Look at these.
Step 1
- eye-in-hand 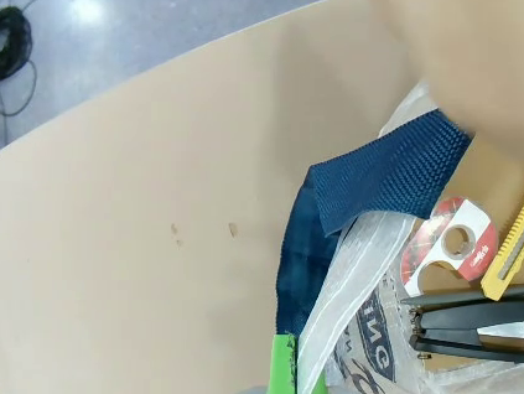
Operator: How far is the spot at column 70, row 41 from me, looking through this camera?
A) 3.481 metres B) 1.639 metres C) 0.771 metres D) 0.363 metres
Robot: B
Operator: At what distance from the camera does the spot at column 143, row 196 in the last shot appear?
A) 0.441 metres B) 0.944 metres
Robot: A
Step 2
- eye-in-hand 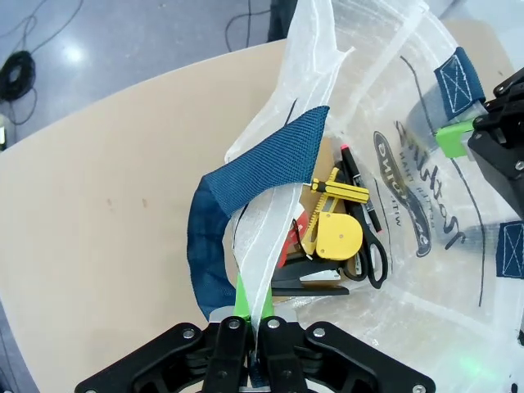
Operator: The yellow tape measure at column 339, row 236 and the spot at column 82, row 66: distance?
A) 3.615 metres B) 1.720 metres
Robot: B
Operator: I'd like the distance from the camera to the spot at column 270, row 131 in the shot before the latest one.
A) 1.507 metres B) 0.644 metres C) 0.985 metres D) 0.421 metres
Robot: D
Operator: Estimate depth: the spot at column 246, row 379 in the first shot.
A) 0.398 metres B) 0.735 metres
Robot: A
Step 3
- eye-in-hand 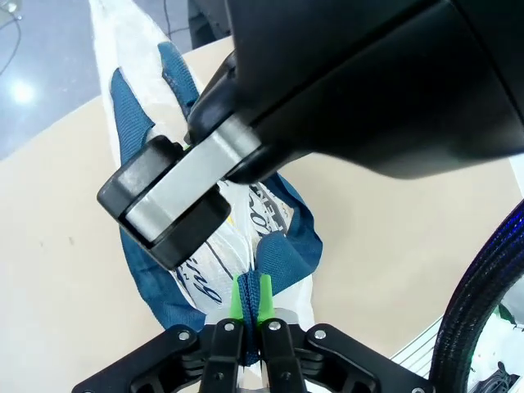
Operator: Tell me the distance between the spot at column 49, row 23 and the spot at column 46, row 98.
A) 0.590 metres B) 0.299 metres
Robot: A
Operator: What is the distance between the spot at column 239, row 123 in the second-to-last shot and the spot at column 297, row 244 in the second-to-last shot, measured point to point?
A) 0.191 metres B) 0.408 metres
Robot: A
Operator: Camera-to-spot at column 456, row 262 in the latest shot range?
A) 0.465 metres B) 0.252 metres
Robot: A
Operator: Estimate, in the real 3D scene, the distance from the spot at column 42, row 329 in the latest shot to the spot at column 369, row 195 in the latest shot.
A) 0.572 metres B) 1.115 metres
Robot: A
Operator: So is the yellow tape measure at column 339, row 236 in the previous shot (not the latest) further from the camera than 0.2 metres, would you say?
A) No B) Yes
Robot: B
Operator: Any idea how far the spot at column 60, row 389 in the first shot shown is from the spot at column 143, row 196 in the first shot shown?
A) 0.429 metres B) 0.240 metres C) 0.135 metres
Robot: B
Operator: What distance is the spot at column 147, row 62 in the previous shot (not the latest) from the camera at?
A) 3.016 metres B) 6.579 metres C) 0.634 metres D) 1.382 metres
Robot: D
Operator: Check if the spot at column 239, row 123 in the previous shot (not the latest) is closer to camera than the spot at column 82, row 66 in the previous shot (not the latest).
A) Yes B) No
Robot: A
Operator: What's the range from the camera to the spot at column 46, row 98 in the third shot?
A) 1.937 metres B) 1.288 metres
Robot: B
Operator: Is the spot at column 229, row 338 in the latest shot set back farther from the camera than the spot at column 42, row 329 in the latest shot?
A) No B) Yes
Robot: A
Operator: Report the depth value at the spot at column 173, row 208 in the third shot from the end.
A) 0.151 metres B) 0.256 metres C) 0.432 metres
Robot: C
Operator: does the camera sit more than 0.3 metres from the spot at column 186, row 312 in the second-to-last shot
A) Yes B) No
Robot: A
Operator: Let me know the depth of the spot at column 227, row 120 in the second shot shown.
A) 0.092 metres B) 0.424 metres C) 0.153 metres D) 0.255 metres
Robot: B
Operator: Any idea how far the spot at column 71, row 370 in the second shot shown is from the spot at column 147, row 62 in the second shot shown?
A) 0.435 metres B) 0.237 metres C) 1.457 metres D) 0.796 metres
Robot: C
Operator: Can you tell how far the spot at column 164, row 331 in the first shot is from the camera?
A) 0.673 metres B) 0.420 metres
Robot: B
